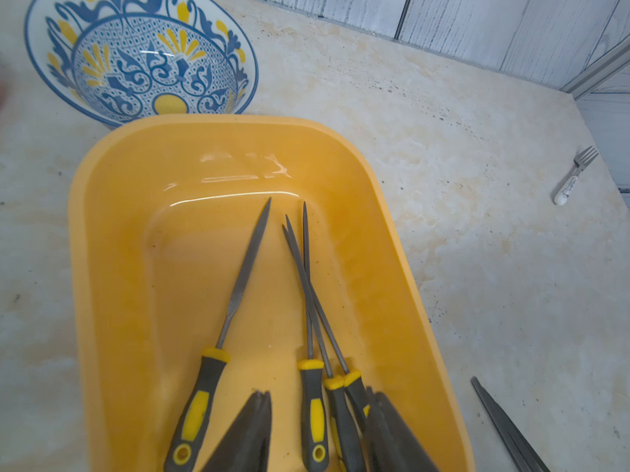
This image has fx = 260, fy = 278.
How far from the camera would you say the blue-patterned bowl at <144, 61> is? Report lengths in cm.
19.7 centimeters
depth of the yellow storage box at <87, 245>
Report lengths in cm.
10.5 centimeters
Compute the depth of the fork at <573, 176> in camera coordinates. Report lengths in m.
0.442 meters
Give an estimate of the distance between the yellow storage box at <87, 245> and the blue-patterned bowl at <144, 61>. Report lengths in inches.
6.3 inches
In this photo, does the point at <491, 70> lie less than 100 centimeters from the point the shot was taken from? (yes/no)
yes
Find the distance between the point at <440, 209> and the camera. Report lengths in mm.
298 millimeters
